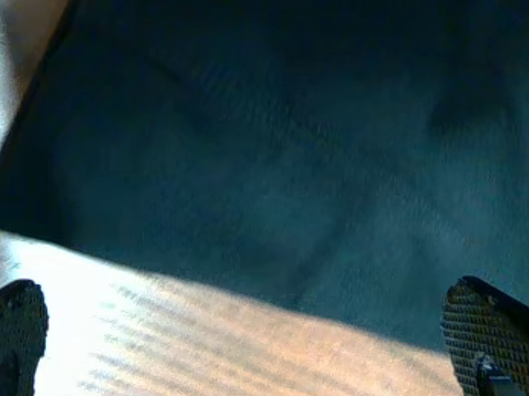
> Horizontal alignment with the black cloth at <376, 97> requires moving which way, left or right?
Right
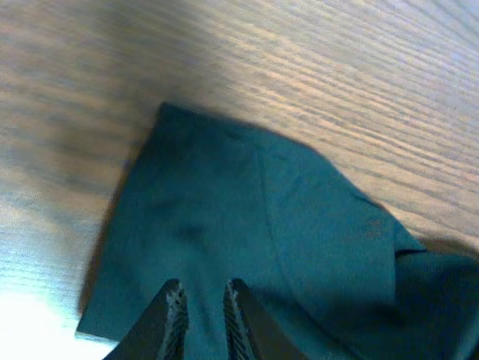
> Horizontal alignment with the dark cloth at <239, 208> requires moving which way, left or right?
Right
